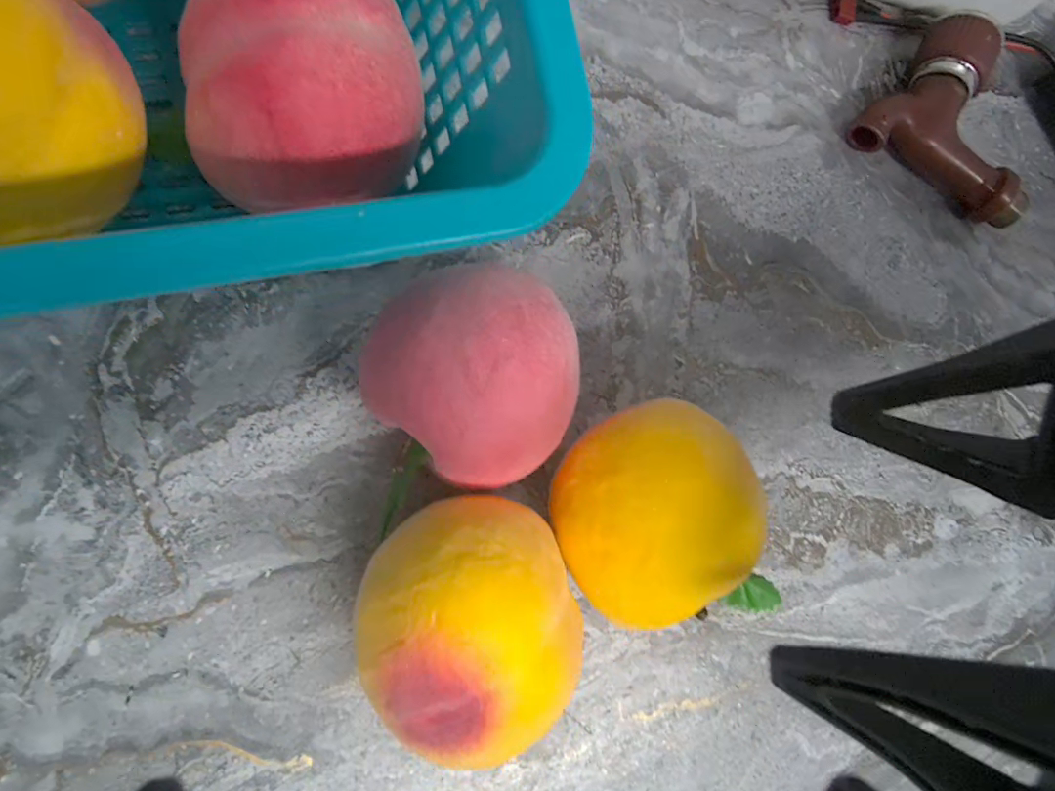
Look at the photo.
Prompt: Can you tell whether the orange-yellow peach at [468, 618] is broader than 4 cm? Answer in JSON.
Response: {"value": true}

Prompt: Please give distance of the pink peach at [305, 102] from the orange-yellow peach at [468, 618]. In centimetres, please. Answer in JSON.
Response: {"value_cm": 14.8}

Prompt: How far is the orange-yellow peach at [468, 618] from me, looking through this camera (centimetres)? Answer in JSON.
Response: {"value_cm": 19.4}

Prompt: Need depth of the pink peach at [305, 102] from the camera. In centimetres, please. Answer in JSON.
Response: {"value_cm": 18.9}

